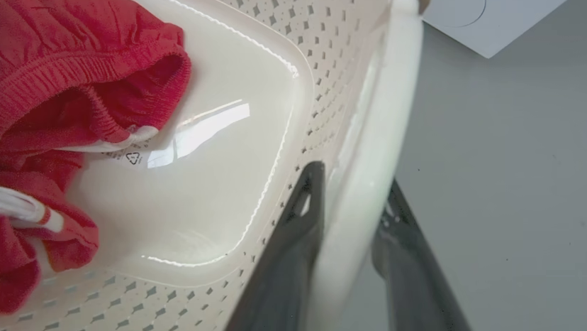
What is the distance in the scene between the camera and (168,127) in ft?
0.94

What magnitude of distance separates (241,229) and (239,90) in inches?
4.31

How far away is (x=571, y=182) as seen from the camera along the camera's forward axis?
0.45 metres

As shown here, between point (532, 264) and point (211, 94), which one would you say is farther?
point (532, 264)

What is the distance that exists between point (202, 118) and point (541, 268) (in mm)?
457

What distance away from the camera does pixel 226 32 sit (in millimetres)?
284

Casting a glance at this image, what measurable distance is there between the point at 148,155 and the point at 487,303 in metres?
0.42

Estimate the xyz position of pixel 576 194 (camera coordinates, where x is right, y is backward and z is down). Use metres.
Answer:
(0.402, -0.450, 0.043)

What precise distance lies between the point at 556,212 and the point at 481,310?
0.585 ft

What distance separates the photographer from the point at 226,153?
0.29 m

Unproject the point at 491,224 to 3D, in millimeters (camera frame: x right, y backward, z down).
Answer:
(262, -440, 79)

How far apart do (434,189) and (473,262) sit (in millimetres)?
104

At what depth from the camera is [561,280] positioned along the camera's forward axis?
16.76 inches

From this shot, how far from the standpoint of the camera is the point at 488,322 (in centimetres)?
41.0

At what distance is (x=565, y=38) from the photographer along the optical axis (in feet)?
1.63

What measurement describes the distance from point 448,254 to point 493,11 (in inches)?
12.39

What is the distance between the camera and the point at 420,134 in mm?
467

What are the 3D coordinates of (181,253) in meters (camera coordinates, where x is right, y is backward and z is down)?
(-0.082, -0.273, 0.065)

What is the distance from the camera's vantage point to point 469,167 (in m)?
0.46
